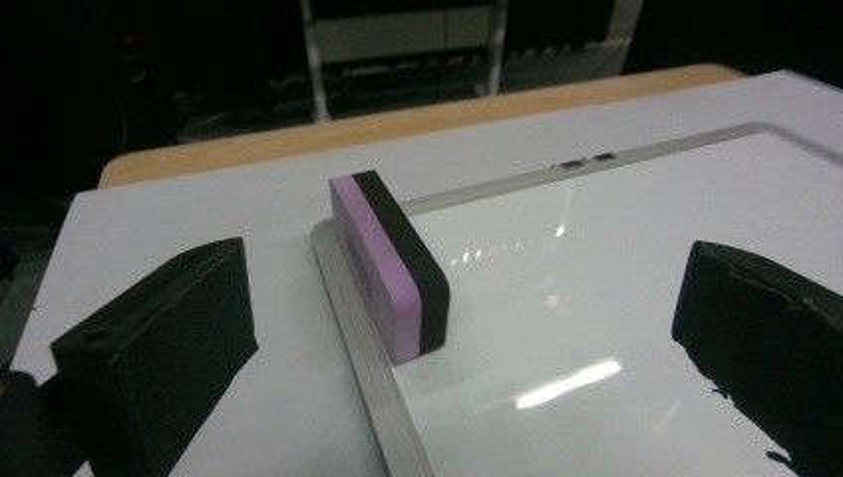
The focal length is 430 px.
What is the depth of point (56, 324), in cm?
24.5
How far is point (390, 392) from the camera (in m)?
0.205
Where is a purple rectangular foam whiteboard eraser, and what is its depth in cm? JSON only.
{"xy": [402, 283], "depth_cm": 19.2}
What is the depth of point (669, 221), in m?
0.307
